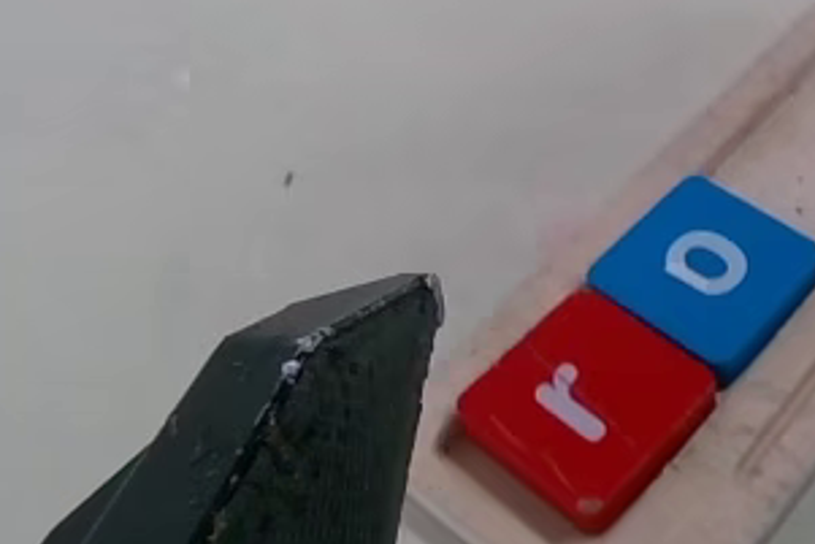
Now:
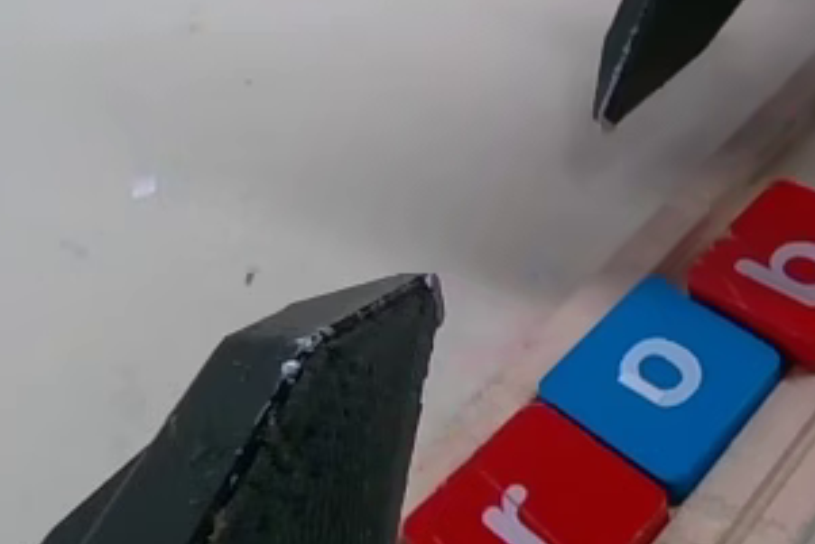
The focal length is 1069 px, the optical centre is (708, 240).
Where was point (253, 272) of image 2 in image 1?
[292, 174]
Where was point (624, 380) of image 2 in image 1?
[670, 269]
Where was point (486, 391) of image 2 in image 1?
[534, 279]
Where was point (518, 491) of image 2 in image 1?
[569, 370]
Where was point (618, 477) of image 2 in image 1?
[668, 360]
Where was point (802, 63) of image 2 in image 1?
out of view
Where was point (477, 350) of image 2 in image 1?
[523, 241]
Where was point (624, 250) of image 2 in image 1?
[665, 150]
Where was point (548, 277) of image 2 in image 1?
[591, 175]
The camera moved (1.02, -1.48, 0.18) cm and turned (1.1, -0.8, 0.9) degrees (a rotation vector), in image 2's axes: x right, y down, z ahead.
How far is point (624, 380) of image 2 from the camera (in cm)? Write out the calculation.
Match in image 1: (670, 269)
Lens distortion: small
Corrected for the turn = (670, 269) rotated by (-1.1, 0.8, -0.9) degrees = (686, 290)
Shift in y = 290 - 380 = -90 px
Pixels from centre = 290 - 240 = 50 px
Depth = (focal length * move down - pixels from centre * move ahead) / shift = (1069 * (-1.48) - 50 * 0.18) / (-90) = (-1582.12 - 9) / (-90) = -1591.12 / (-90) = 17.7 cm
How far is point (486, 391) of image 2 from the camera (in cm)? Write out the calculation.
Match in image 1: (534, 279)
Lens distortion: small
Corrected for the turn = (534, 279) rotated by (-1.1, 0.8, -0.9) degrees = (550, 302)
Shift in y = 302 - 391 = -89 px
Pixels from centre = 302 - 240 = 62 px
Depth = (focal length * move down - pixels from centre * move ahead) / shift = (1069 * (-1.48) - 62 * 0.18) / (-89) = (-1582.12 - 11.16) / (-89) = -1593.28 / (-89) = 17.9 cm
